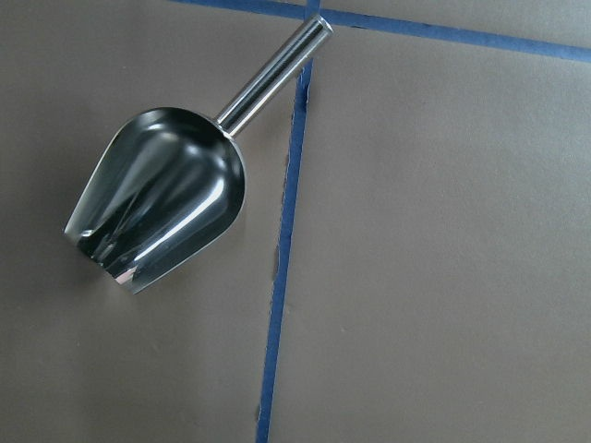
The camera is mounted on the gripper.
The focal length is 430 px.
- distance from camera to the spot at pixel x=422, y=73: 33 cm
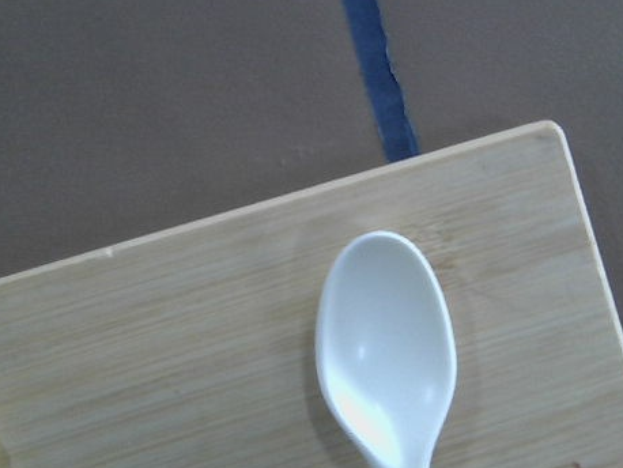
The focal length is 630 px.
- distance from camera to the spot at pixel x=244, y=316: 16 cm
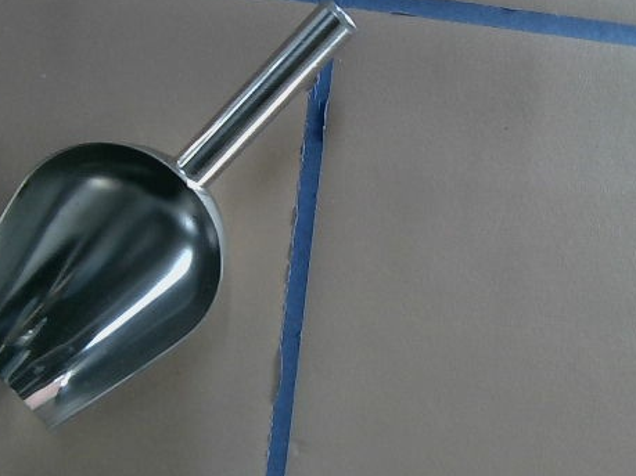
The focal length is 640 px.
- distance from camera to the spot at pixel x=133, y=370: 30 cm
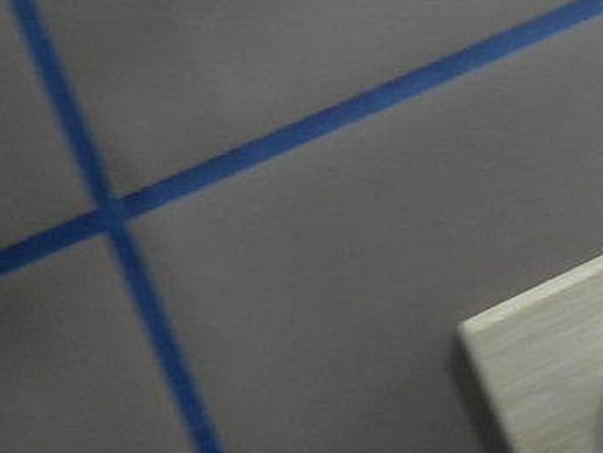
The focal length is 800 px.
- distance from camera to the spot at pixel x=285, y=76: 33 cm
